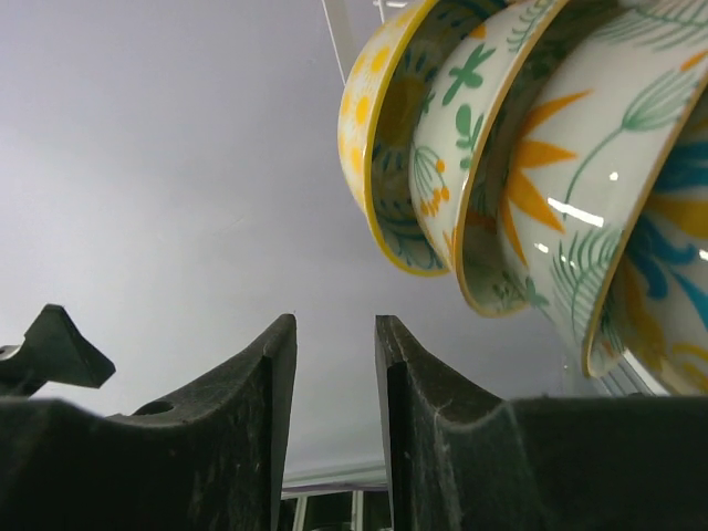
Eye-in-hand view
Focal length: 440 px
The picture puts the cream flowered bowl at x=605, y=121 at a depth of nine centimetres.
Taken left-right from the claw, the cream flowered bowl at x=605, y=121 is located six centimetres to the right.
